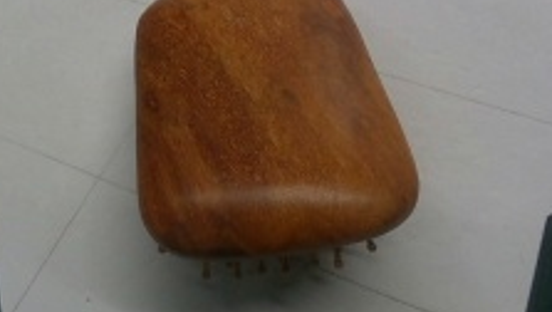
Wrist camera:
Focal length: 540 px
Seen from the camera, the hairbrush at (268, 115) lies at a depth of 166 millimeters.
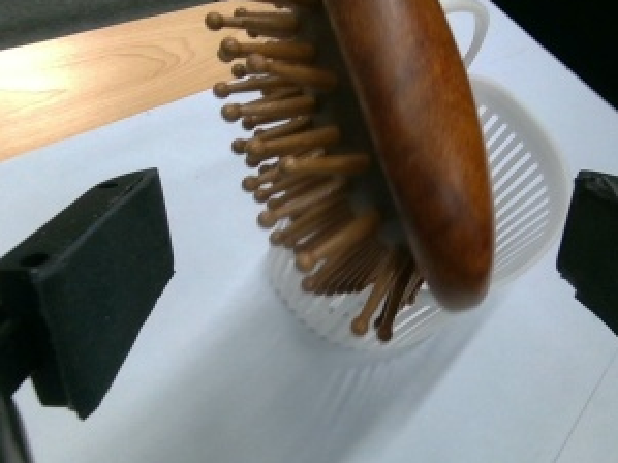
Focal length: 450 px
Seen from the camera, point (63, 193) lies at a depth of 236 millimeters.
